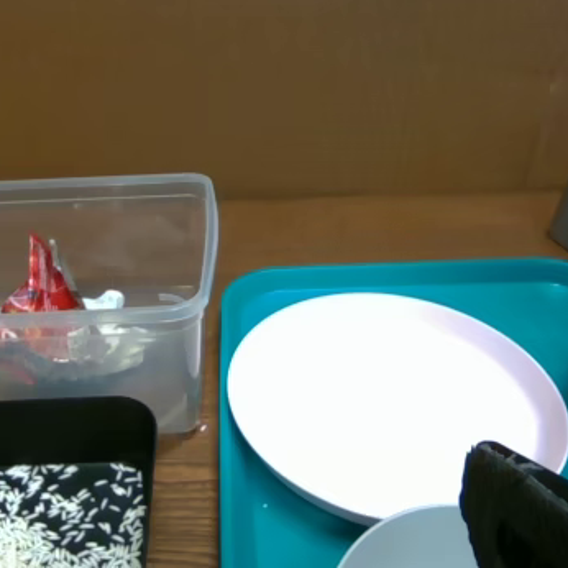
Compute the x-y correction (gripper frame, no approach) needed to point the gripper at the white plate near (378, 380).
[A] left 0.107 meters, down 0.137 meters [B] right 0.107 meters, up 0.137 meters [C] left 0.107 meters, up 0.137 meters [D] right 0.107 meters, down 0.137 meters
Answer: [D]
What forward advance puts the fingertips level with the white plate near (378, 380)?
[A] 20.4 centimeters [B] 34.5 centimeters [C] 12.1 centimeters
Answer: [A]
